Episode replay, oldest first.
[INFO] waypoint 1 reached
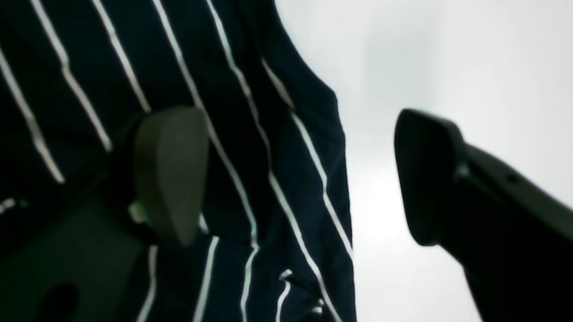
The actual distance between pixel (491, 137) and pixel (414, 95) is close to 6.3 centimetres.
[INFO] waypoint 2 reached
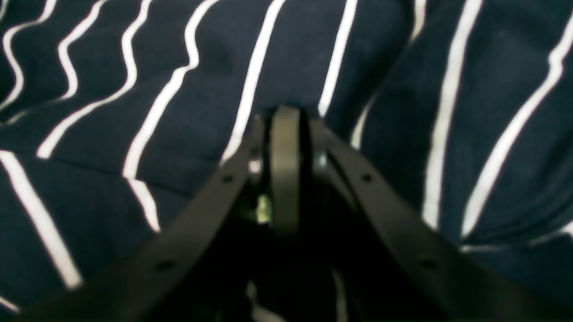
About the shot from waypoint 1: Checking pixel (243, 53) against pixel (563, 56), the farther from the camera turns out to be pixel (563, 56).
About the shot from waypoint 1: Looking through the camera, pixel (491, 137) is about 20.6 centimetres away.
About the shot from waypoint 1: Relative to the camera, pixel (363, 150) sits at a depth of 19.0 centimetres.
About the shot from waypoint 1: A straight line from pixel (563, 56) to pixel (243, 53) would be 21.6 centimetres long.
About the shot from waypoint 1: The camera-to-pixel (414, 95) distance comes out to 19.2 centimetres.
